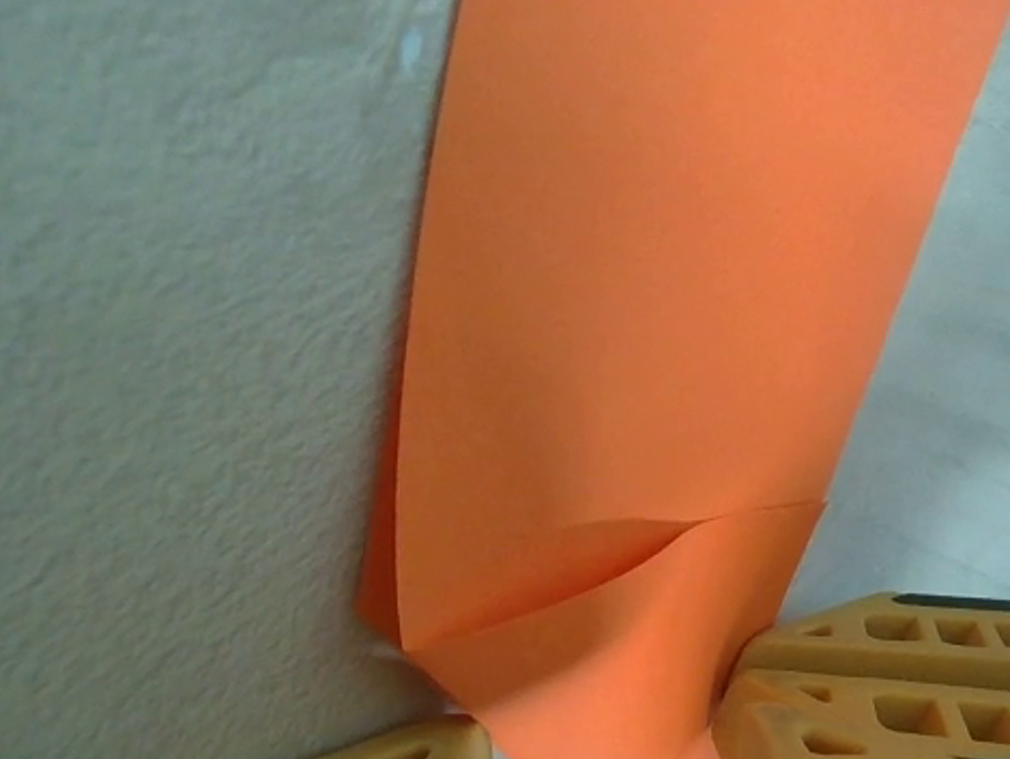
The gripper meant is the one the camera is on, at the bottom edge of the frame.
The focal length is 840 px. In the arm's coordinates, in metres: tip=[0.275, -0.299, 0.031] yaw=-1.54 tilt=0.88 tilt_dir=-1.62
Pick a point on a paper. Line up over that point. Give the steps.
Paper: pixel (675, 293)
Spot straight below the gripper: (530, 689)
Offset right in the picture: about 0.025 m
Offset up in the picture: about 0.043 m
Picture right, in the arm's axes = (cos(yaw), sin(yaw)) = (cos(-1.54), sin(-1.54)) = (0.031, -1.000)
Picture up, in the arm's axes = (-sin(yaw), cos(yaw)) = (1.000, 0.031)
Move = offset right * picture right + offset up * picture up = 0.025 * (0.031, -1.000) + 0.043 * (1.000, 0.031) = (0.044, -0.024) m
Target = tip + move = (0.275, -0.299) + (0.044, -0.024) = (0.319, -0.323) m
Length of the move = sqrt(0.044^2 + (-0.024)^2) = 0.050 m
Lined up already (within 0.02 m)? 0.050 >= 0.02, so no
